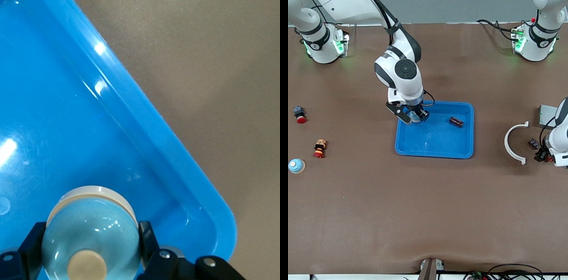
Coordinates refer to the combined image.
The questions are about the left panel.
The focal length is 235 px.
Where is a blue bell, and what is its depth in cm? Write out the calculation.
Location: (92, 239)
Opposite edges: (43, 237), (139, 237)
Apparent size = 139 - 43 = 96 px
True size ~ 5.4 cm
Depth = focal length * true size / apparent size = 235 * 5.4 / 96 = 13.2 cm
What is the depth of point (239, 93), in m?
0.178
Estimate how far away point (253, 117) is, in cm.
18.1
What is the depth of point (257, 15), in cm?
16.9
